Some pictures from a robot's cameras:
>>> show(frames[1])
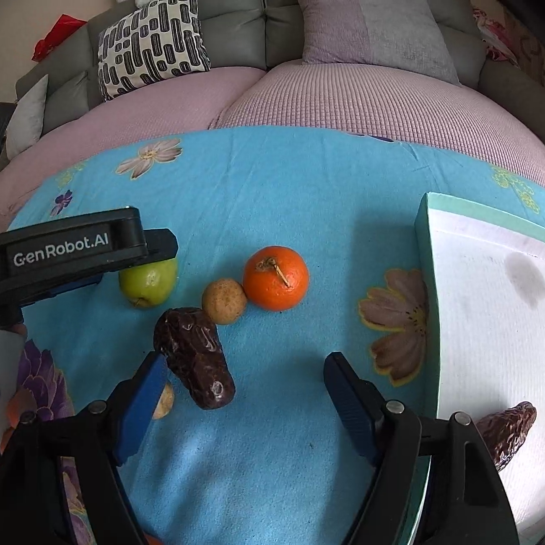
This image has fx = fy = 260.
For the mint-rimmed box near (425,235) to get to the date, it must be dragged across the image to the left.
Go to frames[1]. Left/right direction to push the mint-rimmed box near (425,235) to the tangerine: left.
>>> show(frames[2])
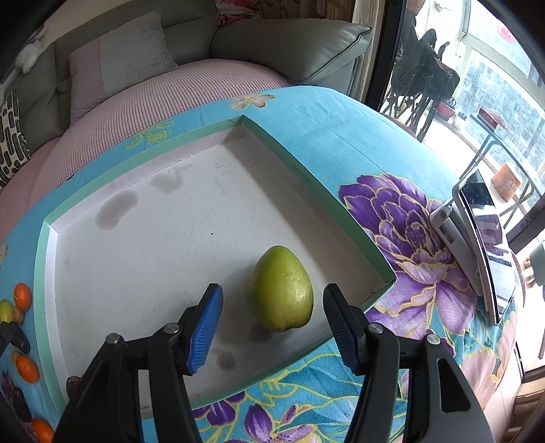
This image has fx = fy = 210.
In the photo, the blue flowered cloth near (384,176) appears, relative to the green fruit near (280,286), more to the right.
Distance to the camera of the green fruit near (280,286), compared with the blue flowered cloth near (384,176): closer.
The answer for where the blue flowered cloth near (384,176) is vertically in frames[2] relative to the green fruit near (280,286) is up.
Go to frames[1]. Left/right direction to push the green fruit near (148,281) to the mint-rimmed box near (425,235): right.
